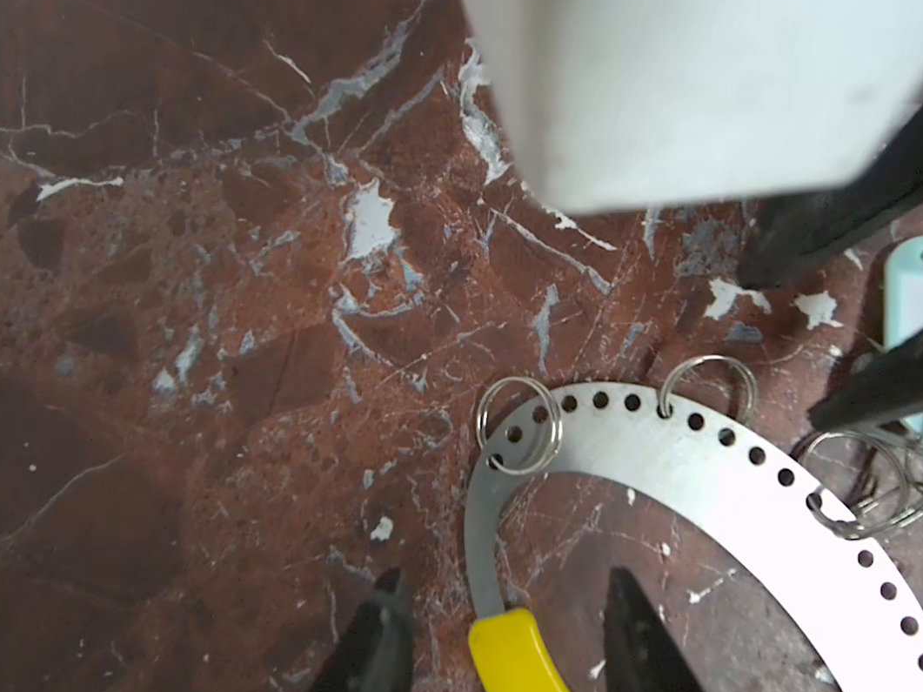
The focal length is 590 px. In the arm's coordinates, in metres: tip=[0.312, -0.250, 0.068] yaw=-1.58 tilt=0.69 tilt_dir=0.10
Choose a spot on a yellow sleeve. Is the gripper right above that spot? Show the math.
Yellow sleeve: at (534, 690)
Where the gripper would land: (521, 532)
Offset right in the picture: about 0.003 m
Offset up in the picture: about -0.033 m
Picture right, in the arm's axes = (cos(yaw), sin(yaw)) = (cos(-1.58), sin(-1.58)) = (-0.009, -1.000)
Picture up, in the arm's axes = (-sin(yaw), cos(yaw)) = (1.000, -0.009)
Move = offset right * picture right + offset up * picture up = 0.003 * (-0.009, -1.000) + (-0.033) * (1.000, -0.009) = (-0.033, -0.003) m
Goal = tip + move = (0.312, -0.250) + (-0.033, -0.003) = (0.279, -0.253) m
Distance to move = sqrt((-0.033)^2 + (-0.003)^2) = 0.033 m
Lined up (within 0.02 m)? 0.033 >= 0.02, so no
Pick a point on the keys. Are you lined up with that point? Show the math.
Keys: at (886, 481)
Where the gripper would land: (521, 532)
Offset right in the picture: about 0.093 m
Offset up in the picture: about 0.012 m
Picture right, in the arm's axes = (cos(yaw), sin(yaw)) = (cos(-1.58), sin(-1.58)) = (-0.009, -1.000)
Picture up, in the arm's axes = (-sin(yaw), cos(yaw)) = (1.000, -0.009)
Move = offset right * picture right + offset up * picture up = 0.093 * (-0.009, -1.000) + 0.012 * (1.000, -0.009) = (0.011, -0.093) m
Goal = tip + move = (0.312, -0.250) + (0.011, -0.093) = (0.323, -0.343) m
Distance to move = sqrt(0.011^2 + (-0.093)^2) = 0.094 m
Lined up (within 0.02 m)? 0.094 >= 0.02, so no
